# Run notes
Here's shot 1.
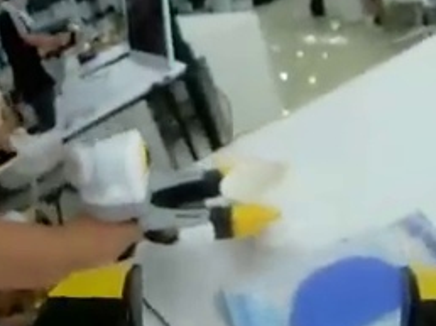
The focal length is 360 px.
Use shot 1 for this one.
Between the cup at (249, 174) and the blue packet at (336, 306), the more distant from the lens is the cup.
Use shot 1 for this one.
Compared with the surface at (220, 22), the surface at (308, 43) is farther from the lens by 1.94 m.
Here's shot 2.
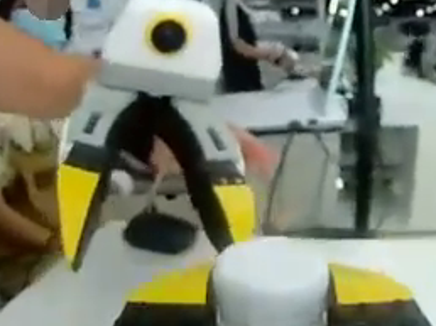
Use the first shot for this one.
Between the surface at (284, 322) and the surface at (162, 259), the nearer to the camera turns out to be the surface at (284, 322).
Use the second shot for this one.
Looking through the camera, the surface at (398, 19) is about 3.95 m away.
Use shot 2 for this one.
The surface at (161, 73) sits 0.22 m from the camera.
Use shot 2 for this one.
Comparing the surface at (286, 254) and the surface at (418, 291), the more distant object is the surface at (418, 291).
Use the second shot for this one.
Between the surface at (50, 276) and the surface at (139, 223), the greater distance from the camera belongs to the surface at (139, 223).
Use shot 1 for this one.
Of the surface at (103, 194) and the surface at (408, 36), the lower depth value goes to the surface at (103, 194).
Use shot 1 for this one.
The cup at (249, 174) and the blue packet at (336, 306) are 0.17 m apart.
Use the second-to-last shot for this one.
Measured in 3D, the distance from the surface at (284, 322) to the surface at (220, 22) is 1.93 m.
